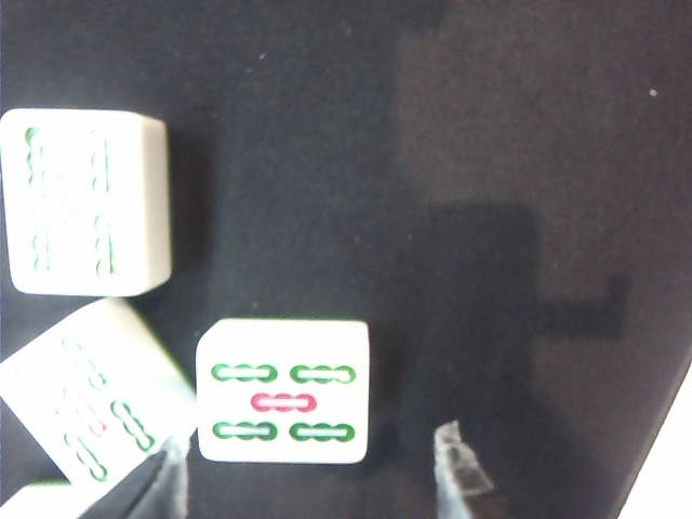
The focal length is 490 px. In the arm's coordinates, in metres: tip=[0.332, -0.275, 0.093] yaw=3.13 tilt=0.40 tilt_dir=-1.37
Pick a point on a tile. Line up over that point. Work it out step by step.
Tile: at (284, 389)
Spot straight below the gripper: (333, 385)
Offset right in the picture: about -0.013 m
Offset up in the picture: about -0.001 m
Picture right, in the arm's axes = (cos(yaw), sin(yaw)) = (cos(3.13), sin(3.13)) = (-1.000, 0.012)
Picture up, in the arm's axes = (-sin(yaw), cos(yaw)) = (-0.012, -1.000)
Move = offset right * picture right + offset up * picture up = -0.013 * (-1.000, 0.012) + (-0.001) * (-0.012, -1.000) = (0.013, 0.001) m
New position = tip + move = (0.332, -0.275) + (0.013, 0.001) = (0.345, -0.274) m
Length of the move = sqrt(0.013^2 + 0.001^2) = 0.013 m
Lined up before the move (within 0.02 m)? 0.013 < 0.02, so yes
